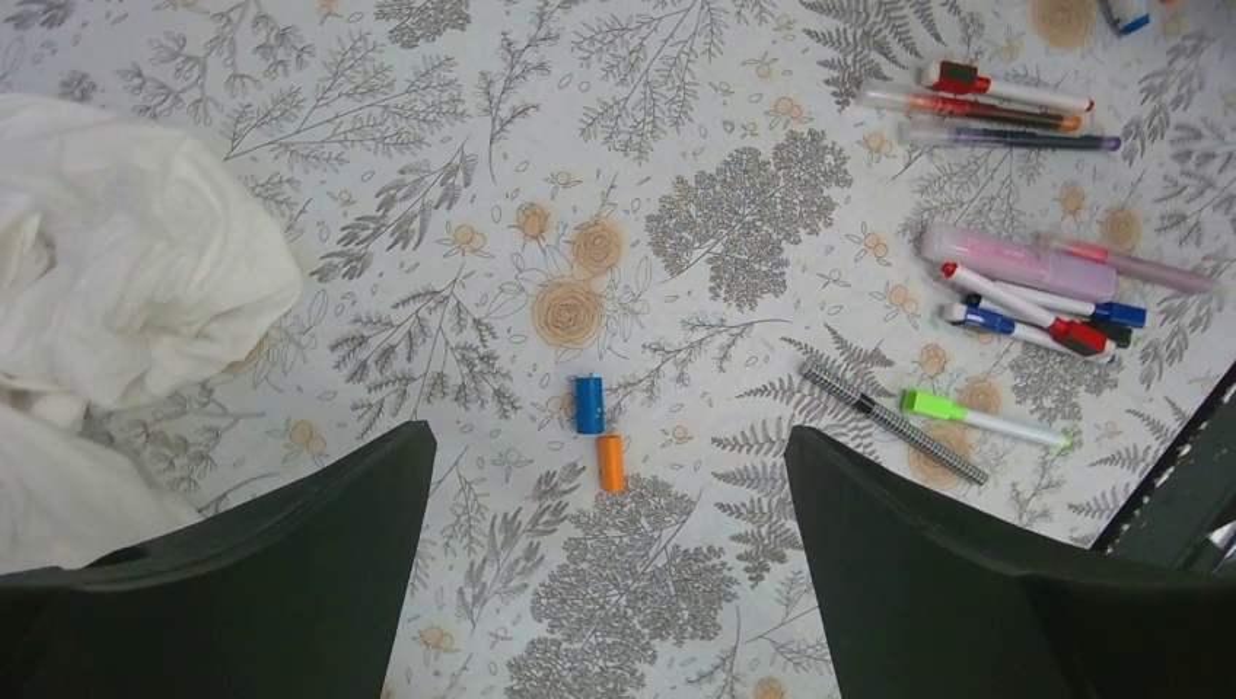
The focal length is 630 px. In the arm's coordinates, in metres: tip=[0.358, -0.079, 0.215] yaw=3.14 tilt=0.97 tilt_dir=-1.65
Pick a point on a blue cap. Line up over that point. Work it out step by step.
Blue cap: pixel (1121, 313)
Going straight down, the gripper lands at: (577, 423)
Error right in the image ≈ 0.329 m
Error up in the image ≈ 0.066 m
Image right, in the arm's axes = (cos(yaw), sin(yaw)) = (cos(3.14), sin(3.14)) = (-1.000, 0.002)
Image up, in the arm's axes = (-sin(yaw), cos(yaw)) = (-0.002, -1.000)
Move = error right × image right + error up × image up = 0.329 × (-1.000, 0.002) + 0.066 × (-0.002, -1.000) = (-0.329, -0.065) m
New position = tip + move = (0.358, -0.079) + (-0.329, -0.065) = (0.029, -0.144) m
Distance to move = √((-0.329)² + (-0.065)²) = 0.335 m
Lined up before the move (within 0.02 m)? 0.335 ≥ 0.02, so no
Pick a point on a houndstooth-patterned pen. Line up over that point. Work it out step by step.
Houndstooth-patterned pen: pixel (816, 374)
Going straight down, the gripper lands at: (577, 423)
Error right in the image ≈ 0.136 m
Error up in the image ≈ 0.027 m
Image right, in the arm's axes = (cos(yaw), sin(yaw)) = (cos(3.14), sin(3.14)) = (-1.000, 0.002)
Image up, in the arm's axes = (-sin(yaw), cos(yaw)) = (-0.002, -1.000)
Move = error right × image right + error up × image up = 0.136 × (-1.000, 0.002) + 0.027 × (-0.002, -1.000) = (-0.136, -0.027) m
New position = tip + move = (0.358, -0.079) + (-0.136, -0.027) = (0.222, -0.106) m
Distance to move = √((-0.136)² + (-0.027)²) = 0.139 m
Lined up before the move (within 0.02 m)? 0.139 ≥ 0.02, so no
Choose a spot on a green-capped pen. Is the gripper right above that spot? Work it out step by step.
Green-capped pen: pixel (920, 401)
Going straight down, the gripper lands at: (577, 423)
Error right in the image ≈ 0.198 m
Error up in the image ≈ 0.012 m
Image right, in the arm's axes = (cos(yaw), sin(yaw)) = (cos(3.14), sin(3.14)) = (-1.000, 0.002)
Image up, in the arm's axes = (-sin(yaw), cos(yaw)) = (-0.002, -1.000)
Move = error right × image right + error up × image up = 0.198 × (-1.000, 0.002) + 0.012 × (-0.002, -1.000) = (-0.198, -0.012) m
New position = tip + move = (0.358, -0.079) + (-0.198, -0.012) = (0.160, -0.091) m
Distance to move = √((-0.198)² + (-0.012)²) = 0.198 m
Lined up (within 0.02 m)? 0.198 ≥ 0.02, so no
